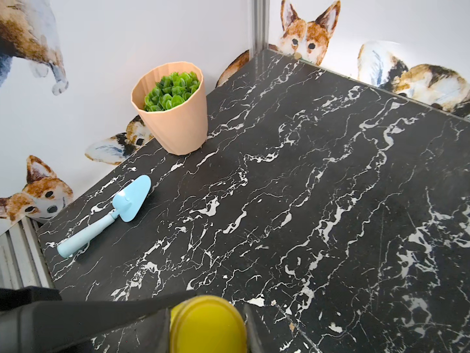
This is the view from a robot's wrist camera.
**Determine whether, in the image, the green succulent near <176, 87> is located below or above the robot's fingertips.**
Above

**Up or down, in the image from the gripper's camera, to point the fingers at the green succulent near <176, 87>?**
up

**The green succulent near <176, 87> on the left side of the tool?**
Yes

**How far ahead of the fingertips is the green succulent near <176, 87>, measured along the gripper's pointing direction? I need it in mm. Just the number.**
329

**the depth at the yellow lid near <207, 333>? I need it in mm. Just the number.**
85

